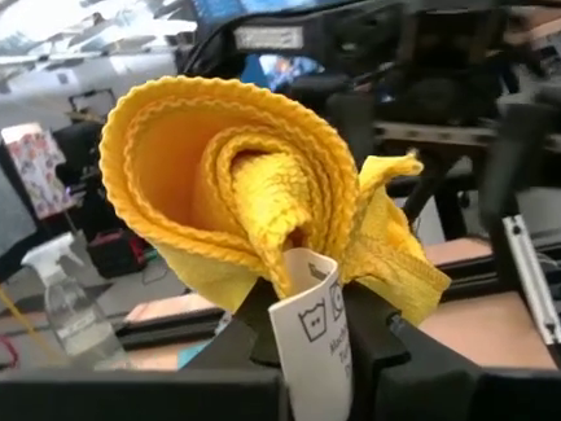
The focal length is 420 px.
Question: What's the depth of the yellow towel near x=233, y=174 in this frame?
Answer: The yellow towel near x=233, y=174 sits about 9.3cm away.

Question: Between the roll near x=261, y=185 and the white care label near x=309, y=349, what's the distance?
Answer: About 3.5cm, straight-line.

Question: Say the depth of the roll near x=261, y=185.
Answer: The roll near x=261, y=185 sits about 8.7cm away.

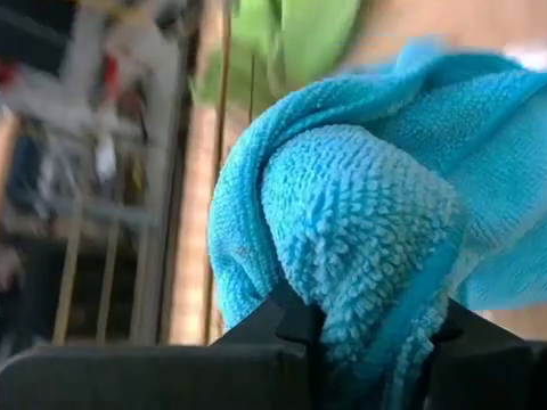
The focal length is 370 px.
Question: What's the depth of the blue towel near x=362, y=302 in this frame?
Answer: The blue towel near x=362, y=302 sits about 6.4cm away.

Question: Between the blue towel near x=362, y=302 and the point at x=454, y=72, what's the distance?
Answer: About 8.8cm, straight-line.

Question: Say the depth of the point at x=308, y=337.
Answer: The point at x=308, y=337 sits about 6.0cm away.

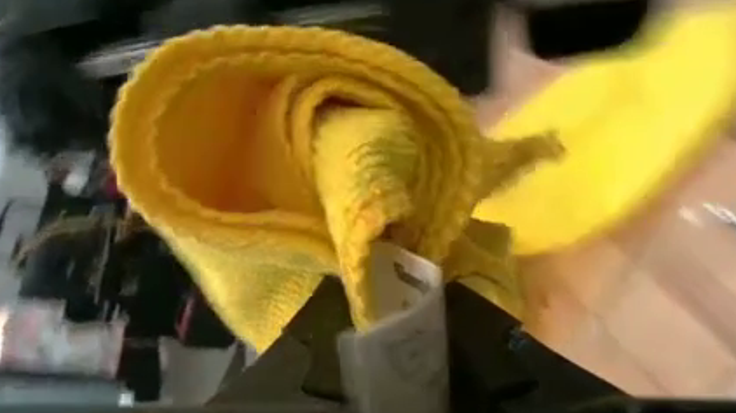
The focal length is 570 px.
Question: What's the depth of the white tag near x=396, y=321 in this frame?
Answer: The white tag near x=396, y=321 sits about 6.5cm away.

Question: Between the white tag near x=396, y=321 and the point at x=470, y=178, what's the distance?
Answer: About 3.4cm, straight-line.

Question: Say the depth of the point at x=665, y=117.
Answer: The point at x=665, y=117 sits about 34.4cm away.

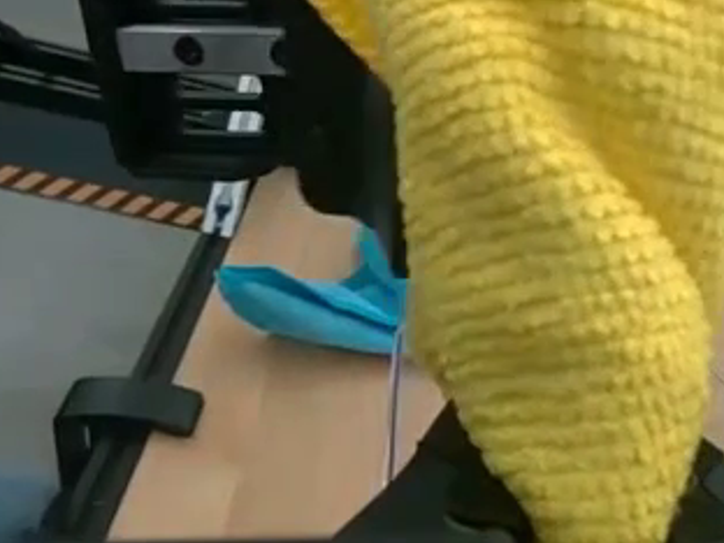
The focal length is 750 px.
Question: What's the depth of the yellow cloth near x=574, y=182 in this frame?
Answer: The yellow cloth near x=574, y=182 sits about 6.6cm away.

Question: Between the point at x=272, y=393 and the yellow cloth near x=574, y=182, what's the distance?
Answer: About 34.9cm, straight-line.

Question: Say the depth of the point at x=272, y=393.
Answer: The point at x=272, y=393 sits about 40.2cm away.

